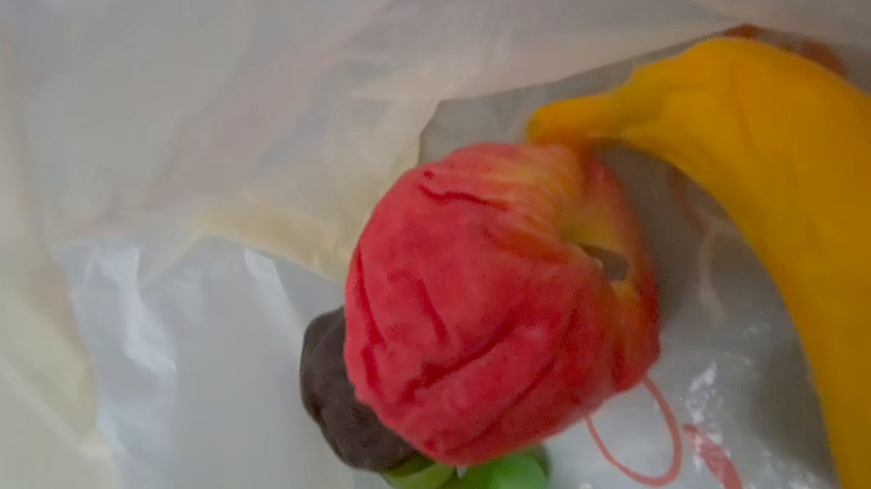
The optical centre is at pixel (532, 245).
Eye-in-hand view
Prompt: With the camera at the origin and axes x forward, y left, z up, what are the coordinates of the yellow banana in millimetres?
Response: [78, -52, 6]

